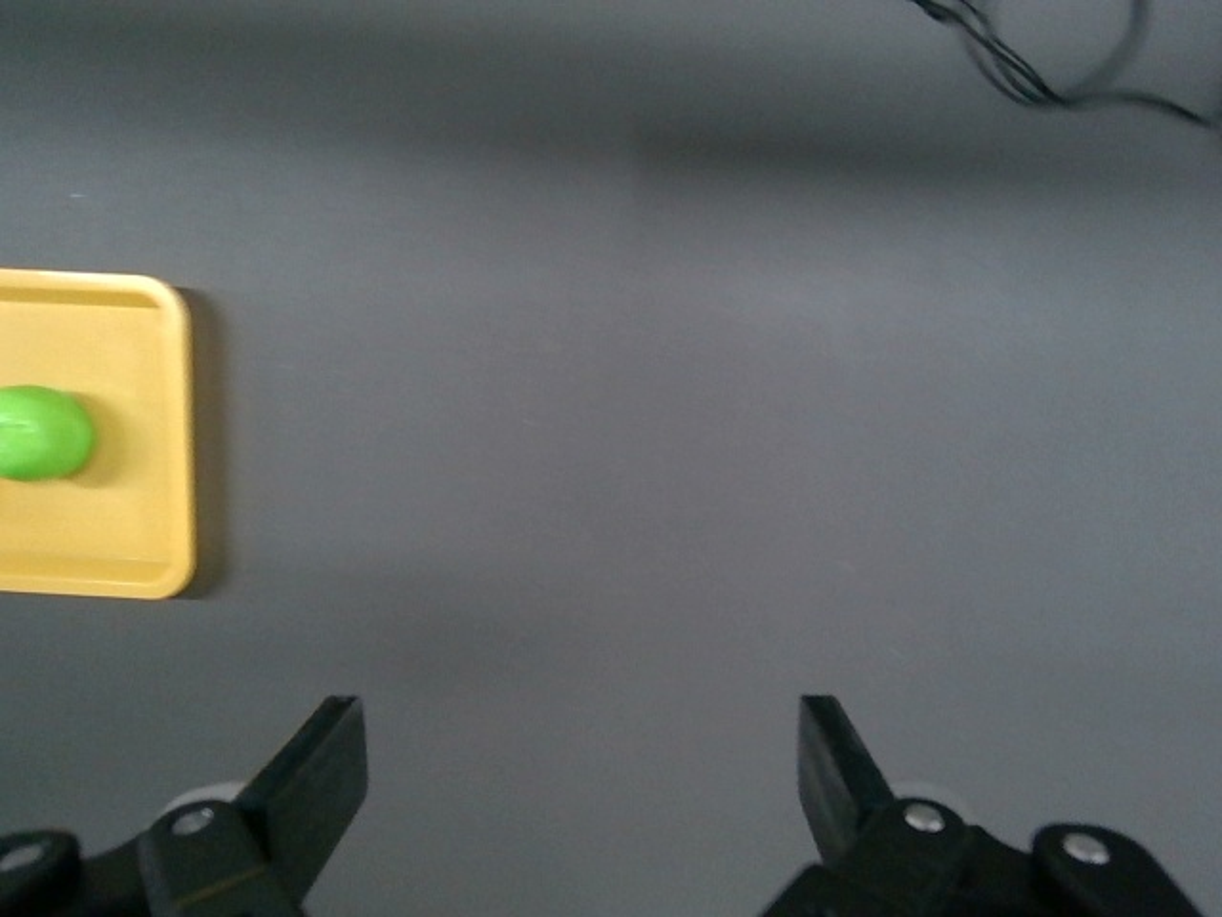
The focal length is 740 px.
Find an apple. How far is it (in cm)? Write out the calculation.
Position in the image: (42, 432)
Opposite edges: (47, 388), (47, 478)
Size in the image = 478 - 388 = 90 px
Real size ≈ 7.2 cm
Depth = focal length · real size / size in the image = 740 · 7.2 / 90 = 59.2 cm
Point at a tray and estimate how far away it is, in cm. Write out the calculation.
Position in the image: (163, 440)
Opposite edges: (97, 276), (97, 595)
Size in the image = 595 - 276 = 319 px
Real size ≈ 26.6 cm
Depth = focal length · real size / size in the image = 740 · 26.6 / 319 = 61.7 cm
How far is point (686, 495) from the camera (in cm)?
62.0
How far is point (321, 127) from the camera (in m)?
0.591
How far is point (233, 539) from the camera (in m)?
0.636
